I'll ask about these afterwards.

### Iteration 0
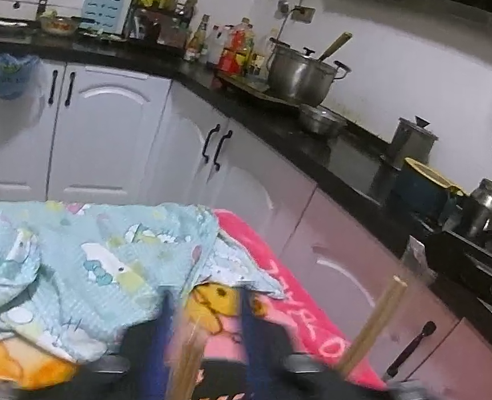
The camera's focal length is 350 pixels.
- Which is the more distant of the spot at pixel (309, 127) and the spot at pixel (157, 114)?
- The spot at pixel (157, 114) is more distant.
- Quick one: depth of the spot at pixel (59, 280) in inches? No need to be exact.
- I'd estimate 14 in.
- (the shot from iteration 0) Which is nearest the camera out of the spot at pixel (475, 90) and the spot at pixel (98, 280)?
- That's the spot at pixel (98, 280).

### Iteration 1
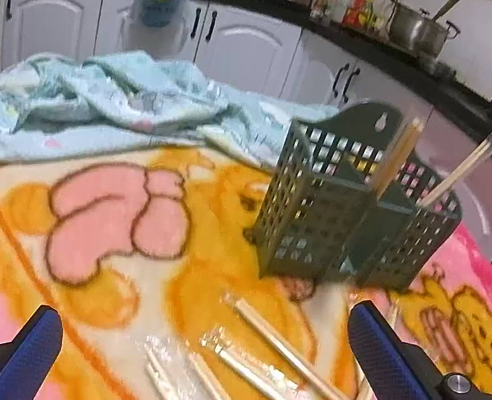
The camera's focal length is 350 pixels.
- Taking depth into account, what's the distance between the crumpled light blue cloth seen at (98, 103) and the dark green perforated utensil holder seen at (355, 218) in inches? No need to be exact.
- Estimated: 13 in.
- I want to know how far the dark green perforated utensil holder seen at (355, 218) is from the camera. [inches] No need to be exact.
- About 11 in from the camera.
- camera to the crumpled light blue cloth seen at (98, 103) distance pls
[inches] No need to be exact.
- About 16 in.

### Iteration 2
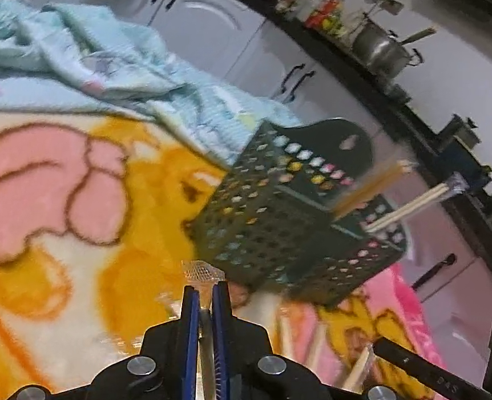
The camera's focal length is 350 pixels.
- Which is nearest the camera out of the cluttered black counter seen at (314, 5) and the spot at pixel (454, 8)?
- The spot at pixel (454, 8), I think.

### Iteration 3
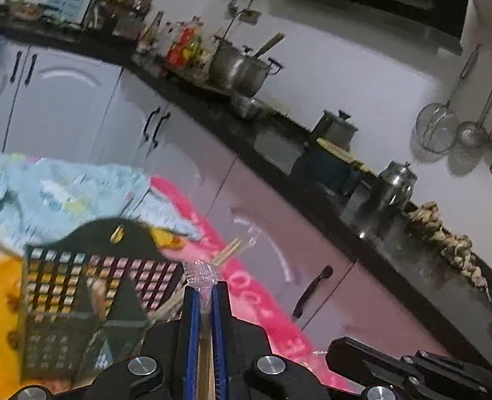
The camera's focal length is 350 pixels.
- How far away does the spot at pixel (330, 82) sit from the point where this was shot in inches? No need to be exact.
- Depth: 53 in.
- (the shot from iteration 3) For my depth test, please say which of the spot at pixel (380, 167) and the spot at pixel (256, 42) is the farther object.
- My answer is the spot at pixel (256, 42).

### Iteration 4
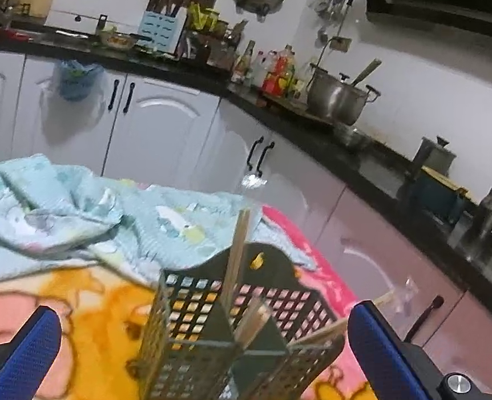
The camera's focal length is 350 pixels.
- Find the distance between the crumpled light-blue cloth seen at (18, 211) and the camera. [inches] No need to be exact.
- The crumpled light-blue cloth seen at (18, 211) sits about 16 in away.
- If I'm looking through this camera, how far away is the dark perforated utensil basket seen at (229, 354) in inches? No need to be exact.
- It's 11 in away.
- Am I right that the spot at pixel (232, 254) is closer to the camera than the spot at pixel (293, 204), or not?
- yes
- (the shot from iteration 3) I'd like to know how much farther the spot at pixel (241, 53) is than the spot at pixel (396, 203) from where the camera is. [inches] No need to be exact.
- Roughly 13 in.
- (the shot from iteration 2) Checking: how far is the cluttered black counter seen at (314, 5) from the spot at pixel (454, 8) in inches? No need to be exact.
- 28 in or so.
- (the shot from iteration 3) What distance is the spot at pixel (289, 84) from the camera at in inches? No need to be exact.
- Estimated at 58 in.
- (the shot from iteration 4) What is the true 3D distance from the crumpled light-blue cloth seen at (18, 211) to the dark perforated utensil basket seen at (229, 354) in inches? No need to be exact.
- That's roughly 14 in.
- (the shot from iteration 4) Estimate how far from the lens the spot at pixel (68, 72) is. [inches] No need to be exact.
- Its depth is about 41 in.
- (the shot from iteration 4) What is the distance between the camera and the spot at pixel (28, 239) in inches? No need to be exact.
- The spot at pixel (28, 239) sits about 15 in away.
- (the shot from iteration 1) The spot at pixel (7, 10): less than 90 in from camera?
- yes
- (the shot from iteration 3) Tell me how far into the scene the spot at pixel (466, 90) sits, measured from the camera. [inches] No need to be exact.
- The camera is 37 in from the spot at pixel (466, 90).
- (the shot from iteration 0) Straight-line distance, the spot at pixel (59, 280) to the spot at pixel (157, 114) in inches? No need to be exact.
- roughly 42 in
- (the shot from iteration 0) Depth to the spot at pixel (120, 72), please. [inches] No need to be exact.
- Roughly 46 in from the viewpoint.
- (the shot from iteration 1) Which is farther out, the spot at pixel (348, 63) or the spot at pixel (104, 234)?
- the spot at pixel (348, 63)
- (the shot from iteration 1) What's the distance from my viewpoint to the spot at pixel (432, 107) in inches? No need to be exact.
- It's about 29 in away.
